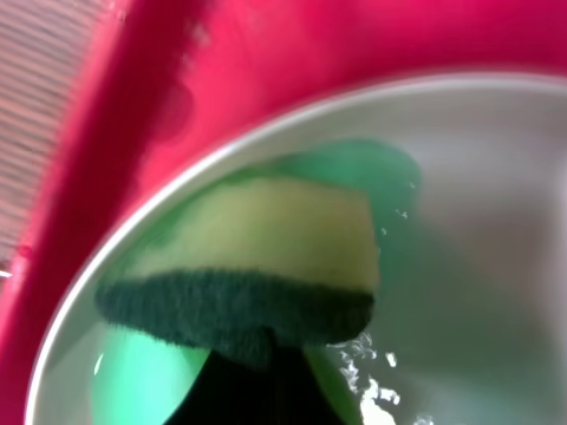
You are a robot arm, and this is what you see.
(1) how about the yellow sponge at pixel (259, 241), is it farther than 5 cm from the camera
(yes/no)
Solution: Yes.
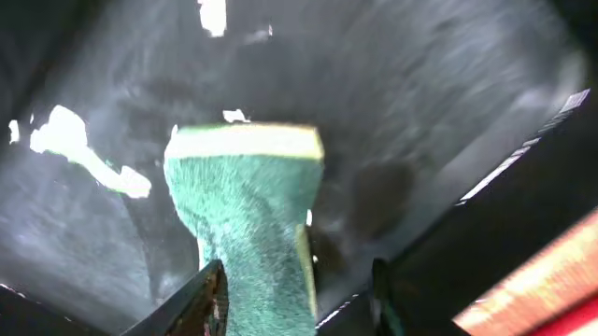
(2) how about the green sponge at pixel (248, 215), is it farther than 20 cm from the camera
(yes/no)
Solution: No.
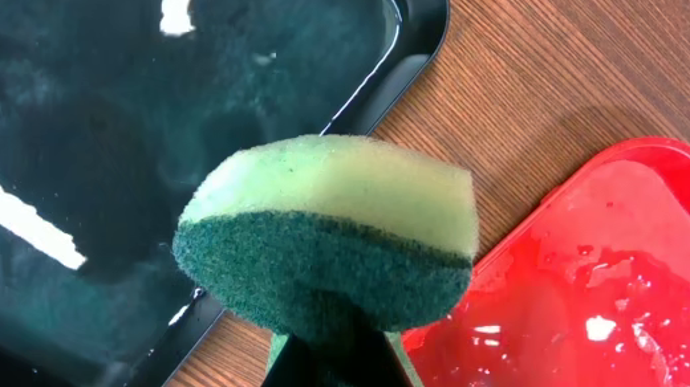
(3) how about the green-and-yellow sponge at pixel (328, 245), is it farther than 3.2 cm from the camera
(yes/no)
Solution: Yes.
